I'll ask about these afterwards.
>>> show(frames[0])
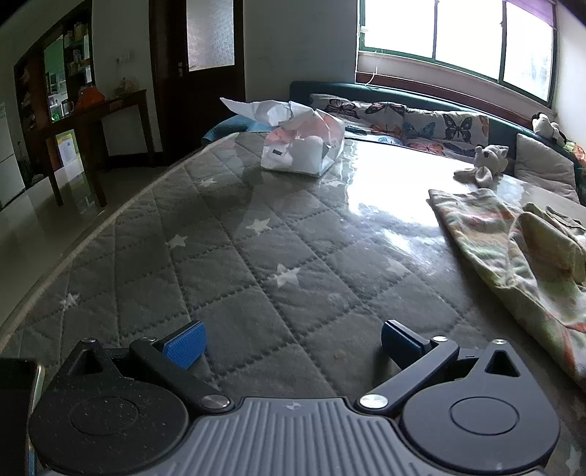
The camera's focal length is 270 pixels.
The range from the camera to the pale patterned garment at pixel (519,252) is 0.193 m.
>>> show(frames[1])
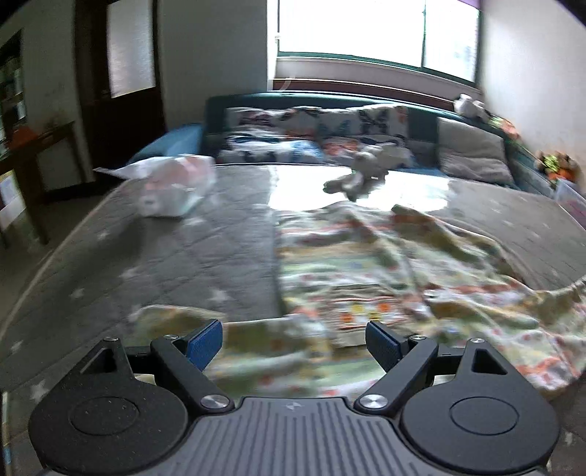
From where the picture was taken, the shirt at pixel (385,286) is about 0.276 m away.
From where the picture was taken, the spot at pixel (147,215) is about 0.381 m away.
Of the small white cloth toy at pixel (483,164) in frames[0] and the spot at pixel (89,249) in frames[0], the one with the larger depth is the small white cloth toy at pixel (483,164) in frames[0].
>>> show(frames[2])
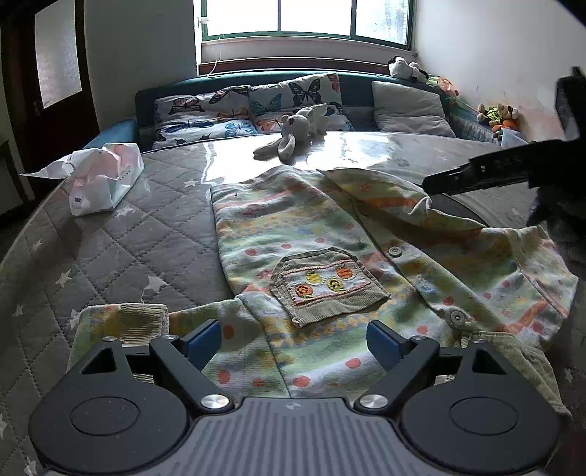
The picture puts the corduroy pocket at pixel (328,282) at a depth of 0.220 m.
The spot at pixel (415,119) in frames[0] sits 1.354 m from the camera.
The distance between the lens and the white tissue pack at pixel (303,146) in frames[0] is 0.315 m.
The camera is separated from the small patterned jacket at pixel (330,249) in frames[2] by 0.251 m.
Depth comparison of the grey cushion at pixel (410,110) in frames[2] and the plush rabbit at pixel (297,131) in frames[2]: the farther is the grey cushion.
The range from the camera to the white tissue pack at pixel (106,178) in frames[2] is 0.283 m.
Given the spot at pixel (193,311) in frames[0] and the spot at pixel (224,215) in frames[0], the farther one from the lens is the spot at pixel (224,215) in frames[0].
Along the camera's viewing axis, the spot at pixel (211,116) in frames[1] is 1.571 m out.
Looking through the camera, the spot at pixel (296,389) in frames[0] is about 0.133 m away.
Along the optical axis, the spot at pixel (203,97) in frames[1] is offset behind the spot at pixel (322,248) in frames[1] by 1.274 m.
